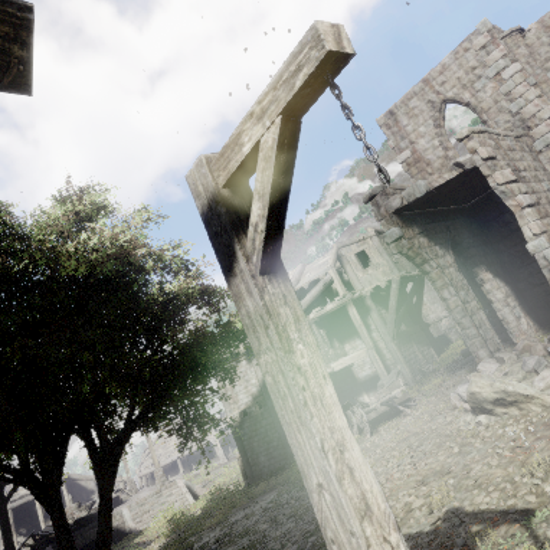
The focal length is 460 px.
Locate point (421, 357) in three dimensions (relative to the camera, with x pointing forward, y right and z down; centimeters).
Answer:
(2650, 819, 444)

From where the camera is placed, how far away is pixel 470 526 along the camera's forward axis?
7.33 meters

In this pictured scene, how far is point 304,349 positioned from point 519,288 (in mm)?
17390

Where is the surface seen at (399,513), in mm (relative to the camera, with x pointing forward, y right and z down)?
(9226, 2333, 4360)

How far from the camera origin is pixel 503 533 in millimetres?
6757

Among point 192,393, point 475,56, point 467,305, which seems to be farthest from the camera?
point 475,56

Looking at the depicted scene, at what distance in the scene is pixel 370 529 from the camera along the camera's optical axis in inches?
102

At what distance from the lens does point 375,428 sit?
18.1 m

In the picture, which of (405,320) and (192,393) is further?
(405,320)

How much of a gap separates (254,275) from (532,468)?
23.1ft

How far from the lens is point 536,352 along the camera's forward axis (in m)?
12.0

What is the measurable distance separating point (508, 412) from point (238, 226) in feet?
32.5

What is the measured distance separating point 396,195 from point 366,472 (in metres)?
12.9

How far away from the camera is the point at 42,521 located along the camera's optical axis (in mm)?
43508

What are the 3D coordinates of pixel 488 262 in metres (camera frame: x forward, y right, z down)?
(17.20, 7.98, -0.54)

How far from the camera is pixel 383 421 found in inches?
705

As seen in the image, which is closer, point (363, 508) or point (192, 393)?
point (363, 508)

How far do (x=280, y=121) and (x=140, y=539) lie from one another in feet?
99.5

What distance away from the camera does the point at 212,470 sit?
48939mm

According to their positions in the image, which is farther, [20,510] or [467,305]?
[20,510]

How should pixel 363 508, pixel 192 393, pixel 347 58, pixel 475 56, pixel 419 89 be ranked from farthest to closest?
pixel 419 89 → pixel 475 56 → pixel 192 393 → pixel 363 508 → pixel 347 58

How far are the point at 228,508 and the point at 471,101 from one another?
1915cm

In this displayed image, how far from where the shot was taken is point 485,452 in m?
9.54
